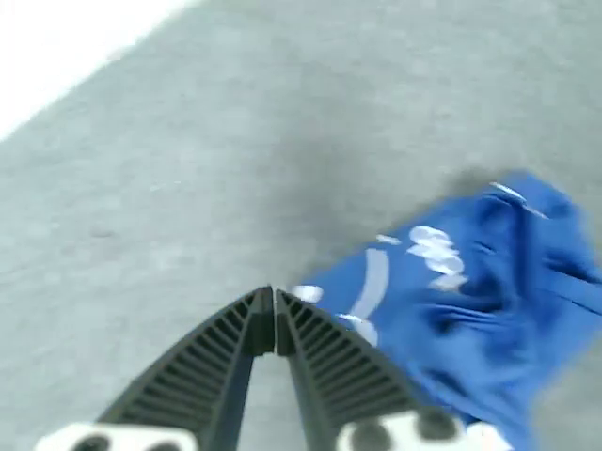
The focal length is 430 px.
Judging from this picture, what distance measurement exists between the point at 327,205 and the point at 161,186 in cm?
9.4

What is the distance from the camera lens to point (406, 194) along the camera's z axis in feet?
0.792

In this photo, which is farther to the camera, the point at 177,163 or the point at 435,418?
the point at 177,163

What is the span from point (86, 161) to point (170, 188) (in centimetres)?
5.0

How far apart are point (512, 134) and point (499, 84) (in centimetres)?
3.0

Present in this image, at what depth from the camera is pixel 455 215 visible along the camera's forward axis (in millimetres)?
230

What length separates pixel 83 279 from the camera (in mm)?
240

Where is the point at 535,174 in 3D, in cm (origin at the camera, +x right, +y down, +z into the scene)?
(13.6, -2.6, 24.2)

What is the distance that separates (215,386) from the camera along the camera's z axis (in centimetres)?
9.0

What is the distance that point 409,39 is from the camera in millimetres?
245

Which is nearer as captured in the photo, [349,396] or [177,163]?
[349,396]

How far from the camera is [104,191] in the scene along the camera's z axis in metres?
0.241

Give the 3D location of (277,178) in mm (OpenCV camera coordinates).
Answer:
(-9, -24, 242)

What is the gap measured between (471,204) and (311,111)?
101 mm

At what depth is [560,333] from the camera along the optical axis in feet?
0.708

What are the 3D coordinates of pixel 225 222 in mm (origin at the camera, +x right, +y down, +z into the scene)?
(-38, 1, 240)

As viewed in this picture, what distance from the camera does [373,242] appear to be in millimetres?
238

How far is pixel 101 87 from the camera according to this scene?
0.800ft

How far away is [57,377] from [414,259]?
0.673 ft

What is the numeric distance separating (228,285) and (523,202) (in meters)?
0.163
